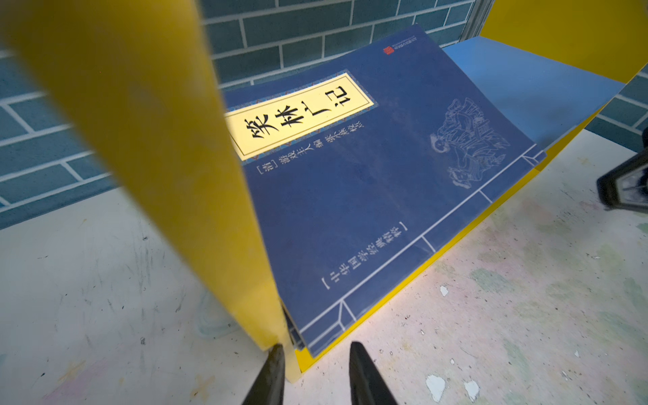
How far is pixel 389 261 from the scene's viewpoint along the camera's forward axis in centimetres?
10.1

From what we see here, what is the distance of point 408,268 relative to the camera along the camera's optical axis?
10.0 cm

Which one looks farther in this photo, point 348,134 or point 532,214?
point 532,214

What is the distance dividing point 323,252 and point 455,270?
27.2cm

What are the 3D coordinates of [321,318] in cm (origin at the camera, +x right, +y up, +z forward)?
(0.2, -3.4, 8.6)

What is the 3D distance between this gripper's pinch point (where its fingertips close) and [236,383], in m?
0.183

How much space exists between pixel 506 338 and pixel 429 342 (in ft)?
0.291

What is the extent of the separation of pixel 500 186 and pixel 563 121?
20.5cm

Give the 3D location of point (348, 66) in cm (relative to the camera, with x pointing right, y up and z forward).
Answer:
(2.3, 10.2, 16.0)

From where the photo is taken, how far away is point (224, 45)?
354 mm

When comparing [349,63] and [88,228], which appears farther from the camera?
[88,228]

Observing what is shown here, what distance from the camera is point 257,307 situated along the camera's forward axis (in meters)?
0.059

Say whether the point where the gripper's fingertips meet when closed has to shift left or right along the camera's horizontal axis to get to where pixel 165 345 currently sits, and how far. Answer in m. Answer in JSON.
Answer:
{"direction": "left", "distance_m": 0.162}

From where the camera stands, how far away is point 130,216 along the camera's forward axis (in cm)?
34.4

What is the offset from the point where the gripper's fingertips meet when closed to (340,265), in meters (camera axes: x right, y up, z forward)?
(0.012, 0.033, 0.004)

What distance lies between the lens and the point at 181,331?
0.254m

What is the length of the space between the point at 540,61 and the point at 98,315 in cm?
64.8

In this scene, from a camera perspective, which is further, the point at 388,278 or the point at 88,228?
the point at 88,228

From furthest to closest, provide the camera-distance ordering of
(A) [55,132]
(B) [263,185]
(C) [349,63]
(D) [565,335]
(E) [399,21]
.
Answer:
(E) [399,21]
(A) [55,132]
(D) [565,335]
(C) [349,63]
(B) [263,185]

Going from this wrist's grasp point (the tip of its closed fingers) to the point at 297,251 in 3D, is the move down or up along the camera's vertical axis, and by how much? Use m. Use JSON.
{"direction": "up", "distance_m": 0.038}

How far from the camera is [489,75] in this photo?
295mm

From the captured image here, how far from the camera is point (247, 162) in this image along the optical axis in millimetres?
119

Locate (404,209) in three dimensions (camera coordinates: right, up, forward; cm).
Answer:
(4.5, 0.6, 11.6)

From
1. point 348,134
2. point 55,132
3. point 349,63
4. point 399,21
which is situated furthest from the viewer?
point 399,21

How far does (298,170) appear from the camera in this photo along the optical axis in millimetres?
120

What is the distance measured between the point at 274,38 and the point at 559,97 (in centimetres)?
40.5

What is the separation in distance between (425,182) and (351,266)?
0.213 ft
